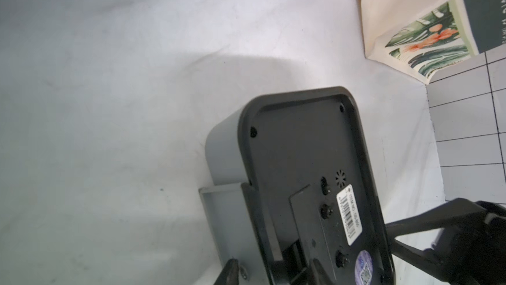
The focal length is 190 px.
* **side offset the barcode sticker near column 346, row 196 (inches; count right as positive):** 2.0
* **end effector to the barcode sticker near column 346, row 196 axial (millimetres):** 39
